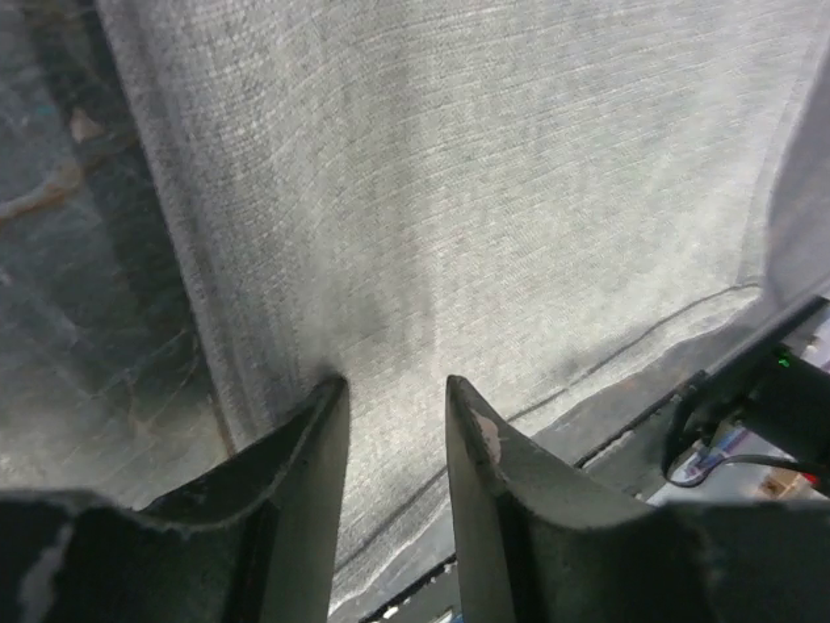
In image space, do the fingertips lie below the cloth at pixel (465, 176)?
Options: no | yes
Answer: yes
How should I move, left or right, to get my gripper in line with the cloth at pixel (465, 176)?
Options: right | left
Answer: right
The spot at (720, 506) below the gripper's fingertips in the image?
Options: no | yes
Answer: yes
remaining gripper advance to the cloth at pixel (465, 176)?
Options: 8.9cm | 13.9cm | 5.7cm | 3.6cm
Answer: 3.6cm
